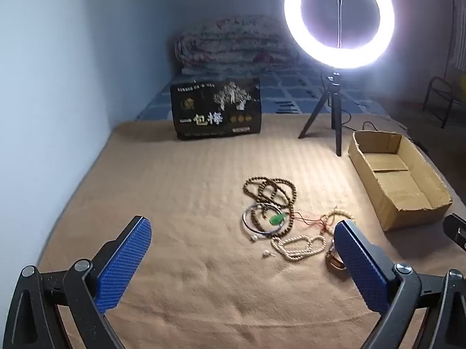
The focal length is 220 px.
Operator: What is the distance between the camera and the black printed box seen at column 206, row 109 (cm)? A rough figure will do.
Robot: 56 centimeters
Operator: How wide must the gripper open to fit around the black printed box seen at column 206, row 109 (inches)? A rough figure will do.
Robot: 6 inches
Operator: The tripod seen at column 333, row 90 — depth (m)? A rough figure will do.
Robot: 0.49 meters
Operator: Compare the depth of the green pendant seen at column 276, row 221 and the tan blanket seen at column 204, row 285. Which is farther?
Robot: the green pendant
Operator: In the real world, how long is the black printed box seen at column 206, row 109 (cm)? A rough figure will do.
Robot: 23 centimeters
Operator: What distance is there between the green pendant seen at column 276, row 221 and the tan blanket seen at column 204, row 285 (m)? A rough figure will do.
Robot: 0.16 meters
